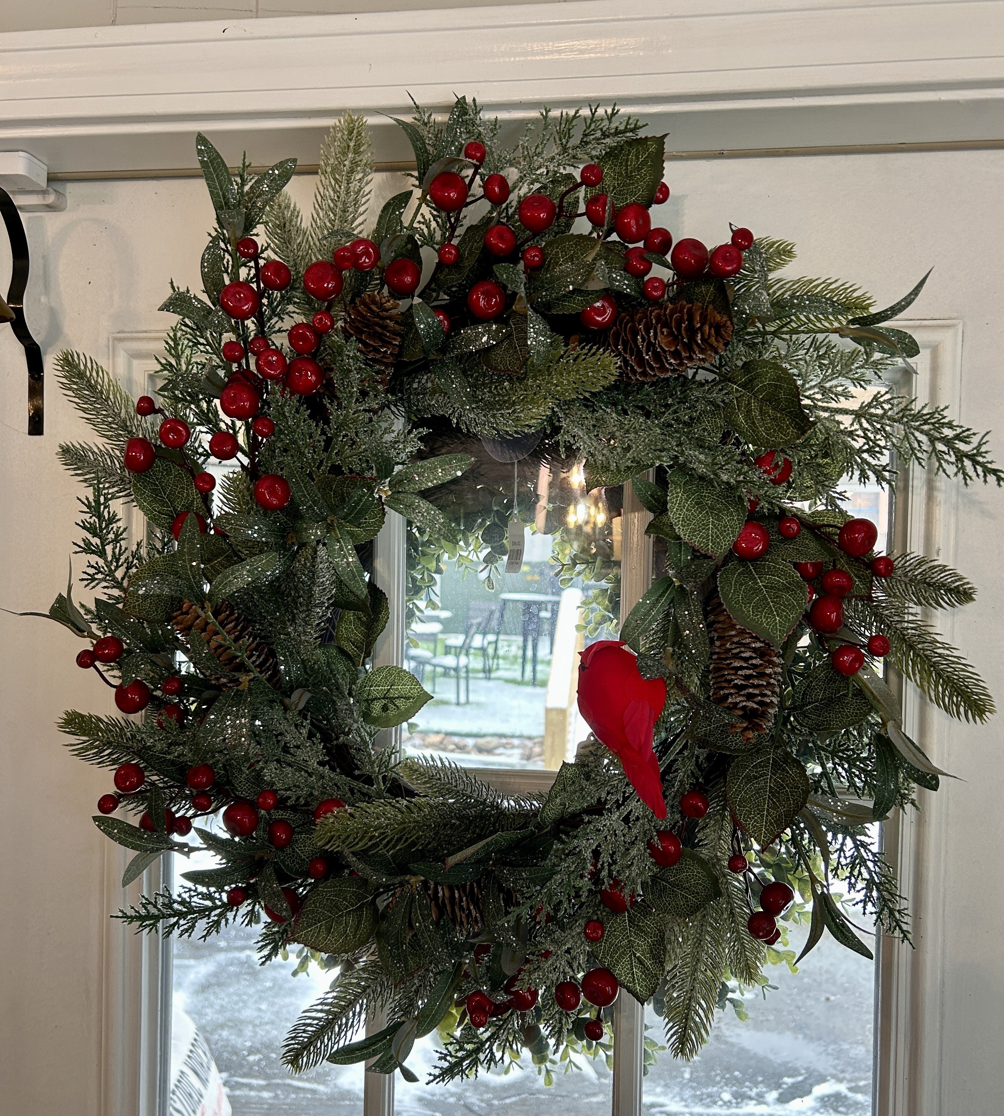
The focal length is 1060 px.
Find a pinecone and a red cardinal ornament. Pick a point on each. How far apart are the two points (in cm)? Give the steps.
Pinecone: at (743, 672), depth ≈ 65.4 cm
Red cardinal ornament: at (624, 713), depth ≈ 62.2 cm
Difference in the image plane ≈ 8.0 cm
Depth difference = 65.4 − 62.2 = 3.2 cm
Straight-line distance = √(difference in the image plane² + depth difference²) = √(8.0² + 3.2²) = 8.6 cm
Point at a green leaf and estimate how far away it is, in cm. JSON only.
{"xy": [767, 791], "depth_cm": 64.4}
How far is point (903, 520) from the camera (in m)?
0.793
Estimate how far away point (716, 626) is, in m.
0.673
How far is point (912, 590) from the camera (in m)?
0.700
